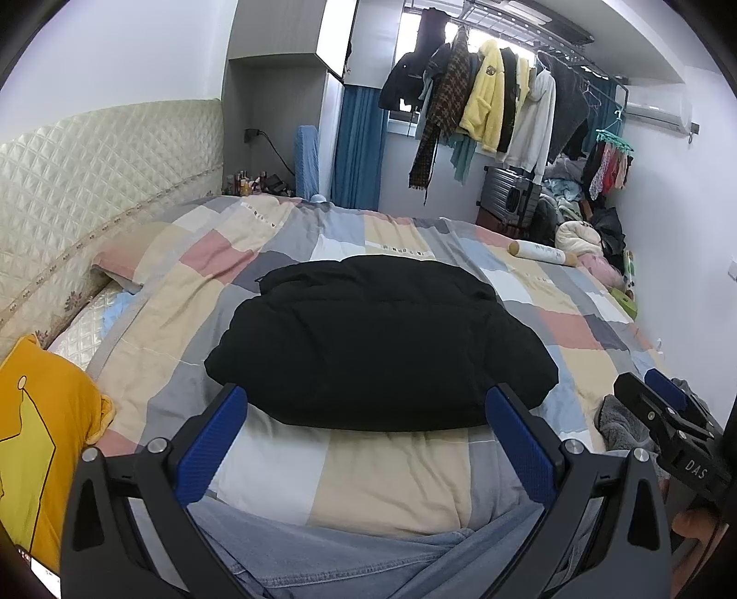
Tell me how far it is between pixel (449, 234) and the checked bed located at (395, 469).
91.5 centimeters
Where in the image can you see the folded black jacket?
(382, 341)
